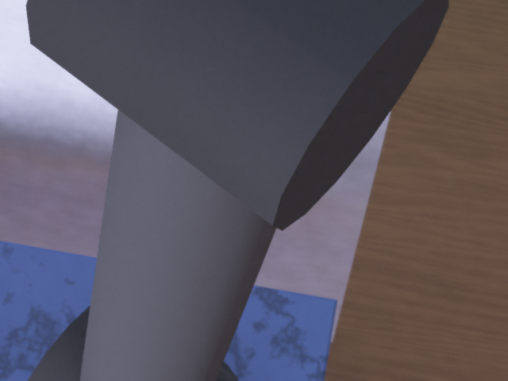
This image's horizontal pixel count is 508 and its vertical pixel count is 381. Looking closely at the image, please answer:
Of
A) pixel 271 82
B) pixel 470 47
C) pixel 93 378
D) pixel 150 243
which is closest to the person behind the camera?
pixel 271 82

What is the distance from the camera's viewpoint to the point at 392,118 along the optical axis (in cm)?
150.7

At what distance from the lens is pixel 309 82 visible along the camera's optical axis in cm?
31.8

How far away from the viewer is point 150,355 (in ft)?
1.67

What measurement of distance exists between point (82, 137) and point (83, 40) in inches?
18.30

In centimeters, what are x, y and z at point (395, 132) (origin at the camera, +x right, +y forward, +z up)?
(18.9, 150.1, 7.7)

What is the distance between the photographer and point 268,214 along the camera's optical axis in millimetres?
347

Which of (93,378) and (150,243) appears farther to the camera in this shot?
(93,378)

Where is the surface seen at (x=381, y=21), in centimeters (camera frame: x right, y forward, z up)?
(3.6, 32.0, 4.8)

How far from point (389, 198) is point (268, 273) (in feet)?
1.32

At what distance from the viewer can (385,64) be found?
341 mm

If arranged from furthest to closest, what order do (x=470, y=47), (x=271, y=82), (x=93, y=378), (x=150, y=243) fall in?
(x=470, y=47), (x=93, y=378), (x=150, y=243), (x=271, y=82)

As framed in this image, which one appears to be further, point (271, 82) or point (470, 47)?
point (470, 47)

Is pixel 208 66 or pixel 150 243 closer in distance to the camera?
pixel 208 66

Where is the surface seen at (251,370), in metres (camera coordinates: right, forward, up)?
(-0.002, 0.805, -0.129)

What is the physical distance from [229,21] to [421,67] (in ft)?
4.04

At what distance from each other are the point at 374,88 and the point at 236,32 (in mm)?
52

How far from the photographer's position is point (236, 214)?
1.335 ft

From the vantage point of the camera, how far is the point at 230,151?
13.20 inches

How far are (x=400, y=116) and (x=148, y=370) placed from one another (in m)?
1.03

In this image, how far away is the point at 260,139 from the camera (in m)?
0.33

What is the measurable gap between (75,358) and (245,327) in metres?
0.22

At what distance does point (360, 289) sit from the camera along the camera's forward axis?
1.44 meters
